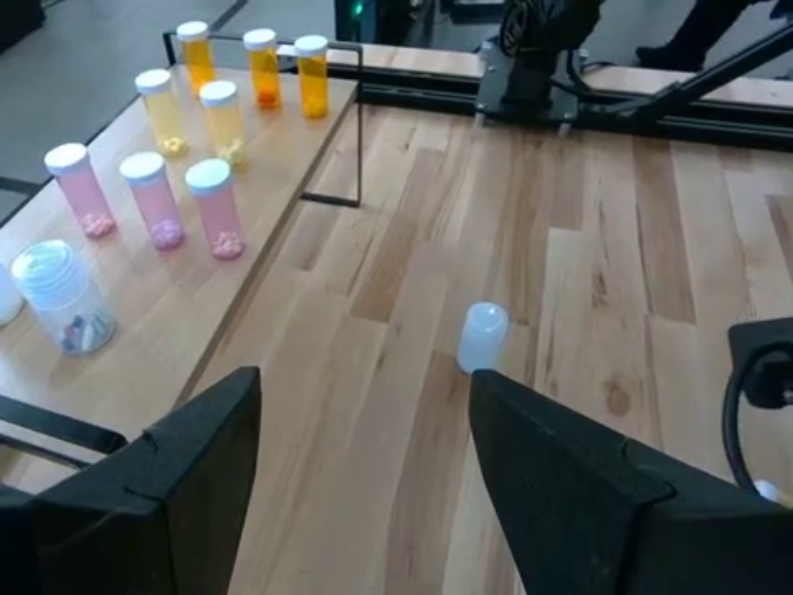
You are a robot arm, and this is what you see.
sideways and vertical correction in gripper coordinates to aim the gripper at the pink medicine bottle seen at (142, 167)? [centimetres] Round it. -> 12 to the left, then 2 up
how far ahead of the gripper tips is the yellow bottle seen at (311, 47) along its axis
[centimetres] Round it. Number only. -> 37
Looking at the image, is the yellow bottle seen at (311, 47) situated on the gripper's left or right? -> left
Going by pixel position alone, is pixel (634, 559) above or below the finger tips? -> below
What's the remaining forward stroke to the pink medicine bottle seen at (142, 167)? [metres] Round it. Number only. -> 0.23
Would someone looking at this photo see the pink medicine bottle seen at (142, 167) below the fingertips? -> no
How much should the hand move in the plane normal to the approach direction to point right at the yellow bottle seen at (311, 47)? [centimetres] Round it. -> 2 to the left, then 10 up
